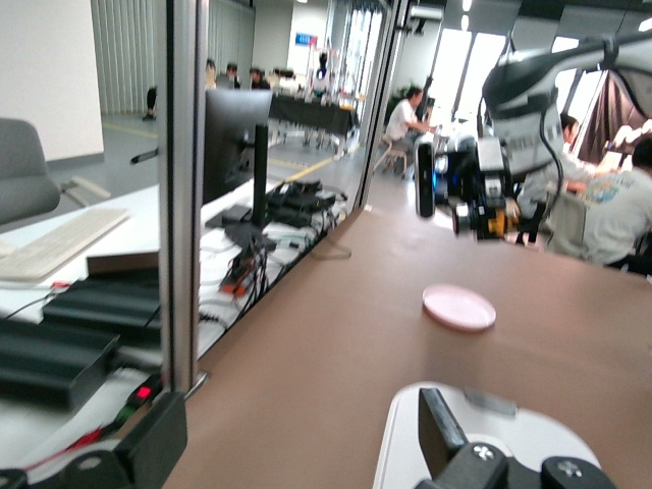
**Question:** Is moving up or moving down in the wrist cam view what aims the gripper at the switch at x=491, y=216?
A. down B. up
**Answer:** B

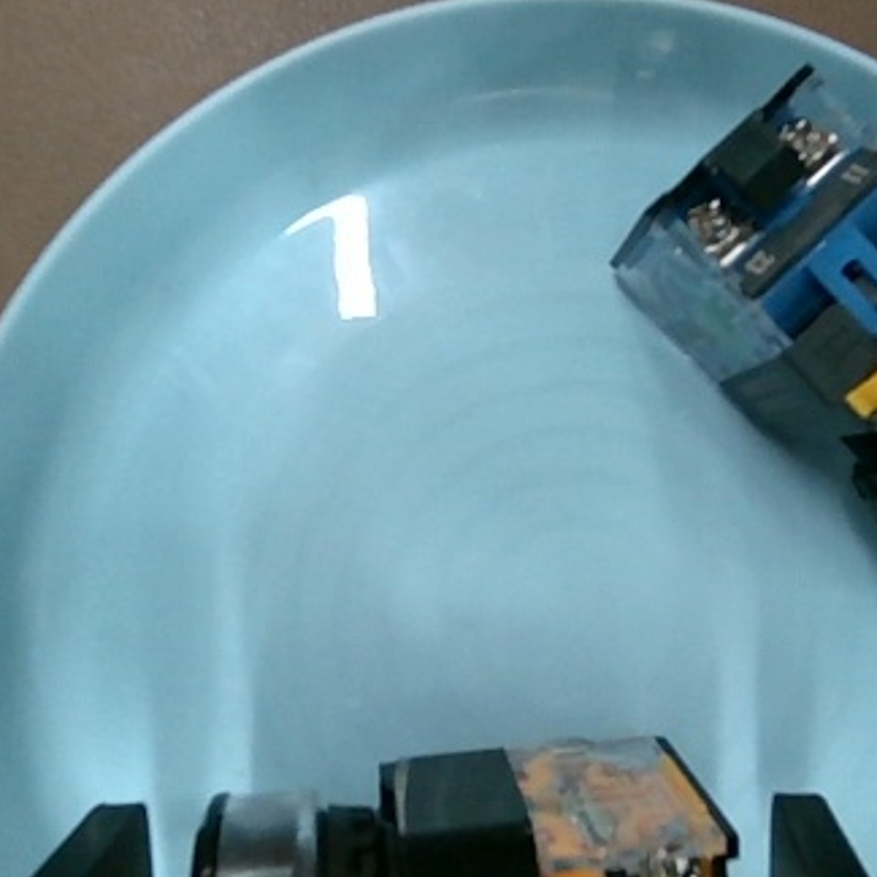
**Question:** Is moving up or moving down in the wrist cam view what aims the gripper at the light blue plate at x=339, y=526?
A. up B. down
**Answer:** A

